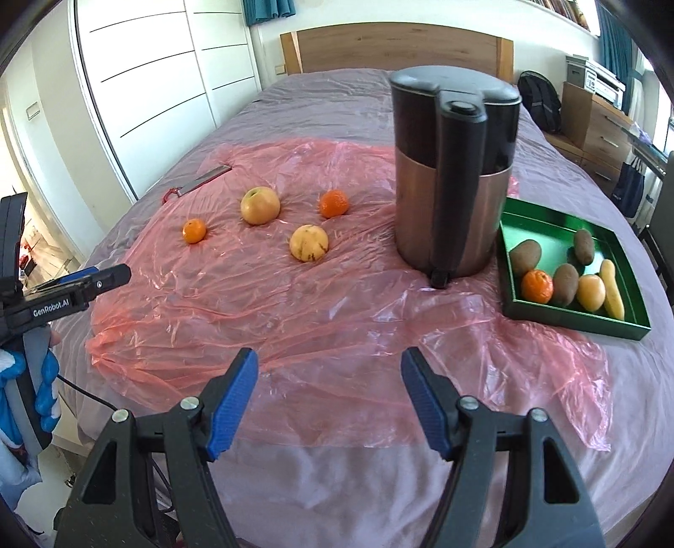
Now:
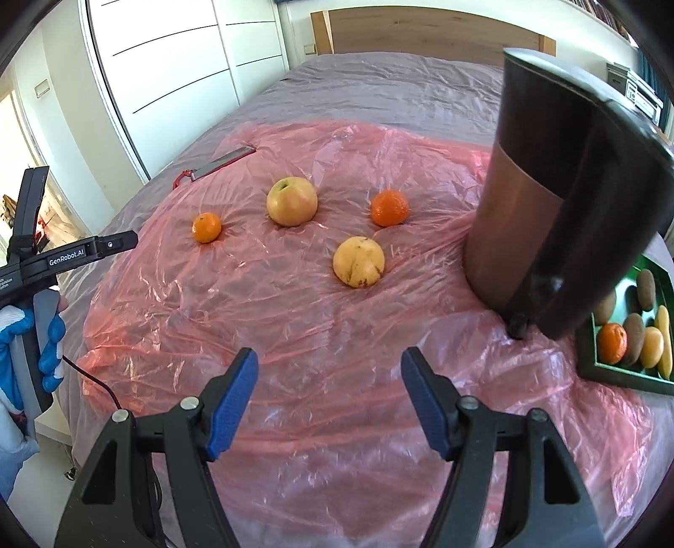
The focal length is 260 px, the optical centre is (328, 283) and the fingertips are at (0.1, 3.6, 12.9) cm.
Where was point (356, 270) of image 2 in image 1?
[305, 247]
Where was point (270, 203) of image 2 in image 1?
[243, 208]
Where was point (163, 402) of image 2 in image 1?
[163, 355]
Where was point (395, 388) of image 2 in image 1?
[334, 324]
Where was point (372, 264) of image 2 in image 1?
[317, 242]
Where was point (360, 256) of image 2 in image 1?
[307, 237]
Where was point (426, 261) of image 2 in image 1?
[362, 239]
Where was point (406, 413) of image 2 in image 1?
[343, 340]
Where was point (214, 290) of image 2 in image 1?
[202, 273]
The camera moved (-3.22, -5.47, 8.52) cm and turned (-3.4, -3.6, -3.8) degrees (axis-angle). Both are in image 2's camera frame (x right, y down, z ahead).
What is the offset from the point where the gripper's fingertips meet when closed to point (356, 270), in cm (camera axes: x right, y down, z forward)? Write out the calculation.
Match in image 1: (305, 247)
Lens distortion: small
Without the rotation = (305, 247) rotated by (3.4, 3.6, 3.8) degrees = (324, 230)
Parallax in y = 230 - 270 = -40 px
Pixels from centre = 230 - 283 = -53 px
Depth = (focal length * move down - pixels from centre * move ahead) / parallax = (260 * (-5.47) - (-53) * 8.52) / (-40) = (-1422.2 - (-451.56)) / (-40) = -970.64 / (-40) = 24.3 cm
Right of the camera = (x - centre x) * depth / focal length = (356 - 328) * 24.3 / 260 = 2.6 cm
Down from the camera = (y - centre y) * depth / focal length = (270 - 283) * 24.3 / 260 = -1.2 cm
From the fingertips = (right, down, depth) - fingertips = (2.6, -1.2, 24.3) - (0.1, 3.6, 12.9) = (2.5, -4.8, 11.4) cm
Between the fingers? no
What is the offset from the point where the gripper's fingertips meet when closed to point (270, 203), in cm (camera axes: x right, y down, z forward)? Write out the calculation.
Match in image 1: (243, 208)
Lens distortion: too large to triangulate
Depth ~ 32.0 cm
Right of the camera ~ -7.5 cm
Down from the camera ~ -10.3 cm
From the fingertips = (right, down, depth) - fingertips = (-7.5, -10.3, 32.0) - (0.1, 3.6, 12.9) = (-7.6, -13.9, 19.1) cm
Between the fingers? no
